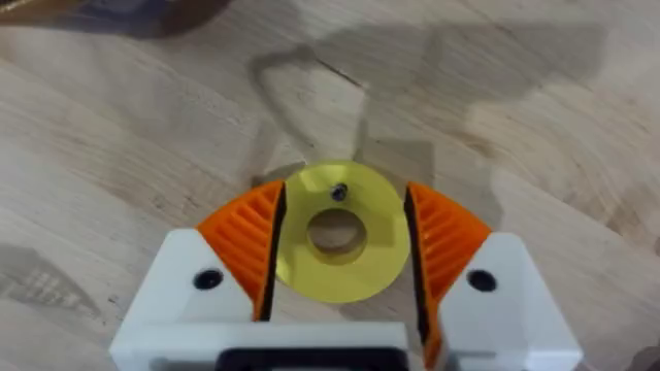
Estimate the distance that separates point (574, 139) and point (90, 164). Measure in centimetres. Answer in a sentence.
A string stretched from point (574, 139) to point (90, 164) would measure 30.0cm.
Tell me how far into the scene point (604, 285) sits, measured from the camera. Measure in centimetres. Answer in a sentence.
By my estimate, point (604, 285) is 24.3cm from the camera.
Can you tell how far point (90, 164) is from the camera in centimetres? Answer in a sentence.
In camera coordinates, point (90, 164) has a depth of 24.1cm.
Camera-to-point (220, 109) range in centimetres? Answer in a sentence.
The photo places point (220, 109) at a depth of 23.0cm.
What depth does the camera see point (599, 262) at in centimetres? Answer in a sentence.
By my estimate, point (599, 262) is 24.0cm from the camera.
